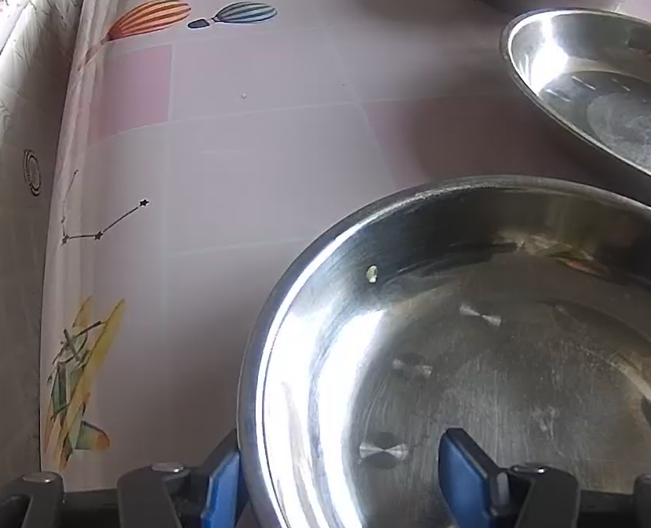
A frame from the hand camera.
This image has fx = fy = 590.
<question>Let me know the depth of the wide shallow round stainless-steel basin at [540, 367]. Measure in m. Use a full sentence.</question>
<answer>Measured from the camera, the wide shallow round stainless-steel basin at [540, 367] is 0.180 metres away.</answer>
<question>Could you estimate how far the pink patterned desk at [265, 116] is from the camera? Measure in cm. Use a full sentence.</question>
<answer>The z-distance from the camera to the pink patterned desk at [265, 116] is 29.8 centimetres.</answer>
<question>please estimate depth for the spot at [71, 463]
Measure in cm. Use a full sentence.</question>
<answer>From the lens, the spot at [71, 463] is about 18.1 centimetres away.</answer>
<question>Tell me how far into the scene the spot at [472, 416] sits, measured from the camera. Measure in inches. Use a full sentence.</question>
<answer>In camera coordinates, the spot at [472, 416] has a depth of 6.7 inches.</answer>
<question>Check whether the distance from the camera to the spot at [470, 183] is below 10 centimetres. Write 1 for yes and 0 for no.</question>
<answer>0</answer>
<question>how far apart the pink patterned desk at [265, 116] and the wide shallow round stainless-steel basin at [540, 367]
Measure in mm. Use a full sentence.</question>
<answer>Measured point to point, the pink patterned desk at [265, 116] and the wide shallow round stainless-steel basin at [540, 367] are 191 millimetres apart.</answer>
